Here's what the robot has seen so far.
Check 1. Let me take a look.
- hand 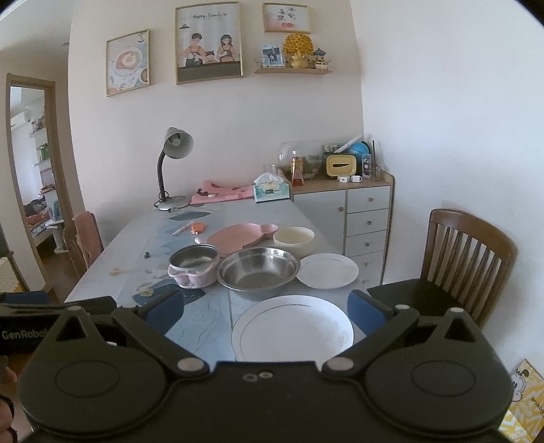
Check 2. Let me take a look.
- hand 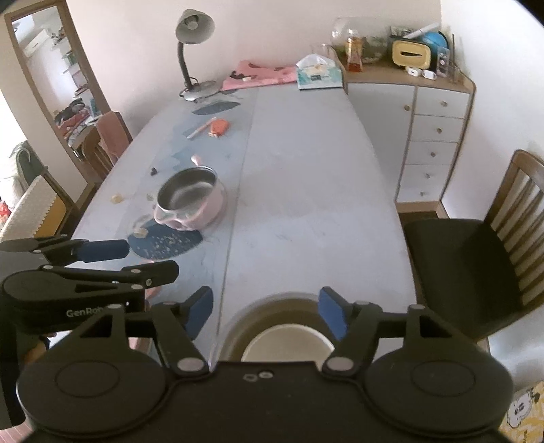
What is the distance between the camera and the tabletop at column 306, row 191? 49.4 centimetres
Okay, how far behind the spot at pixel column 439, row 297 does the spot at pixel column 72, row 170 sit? 125.0 centimetres
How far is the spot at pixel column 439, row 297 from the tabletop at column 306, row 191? 50.2 centimetres
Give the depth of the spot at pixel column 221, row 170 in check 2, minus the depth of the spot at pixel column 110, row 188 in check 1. -77.7 centimetres
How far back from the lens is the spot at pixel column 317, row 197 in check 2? 47.8 centimetres
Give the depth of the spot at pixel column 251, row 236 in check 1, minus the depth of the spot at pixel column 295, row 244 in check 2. 41.3 centimetres
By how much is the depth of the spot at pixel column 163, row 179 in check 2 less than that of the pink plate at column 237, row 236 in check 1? 22.5 centimetres
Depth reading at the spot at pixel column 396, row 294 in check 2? 33.4 centimetres
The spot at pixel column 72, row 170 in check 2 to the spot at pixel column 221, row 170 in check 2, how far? 219.7 centimetres
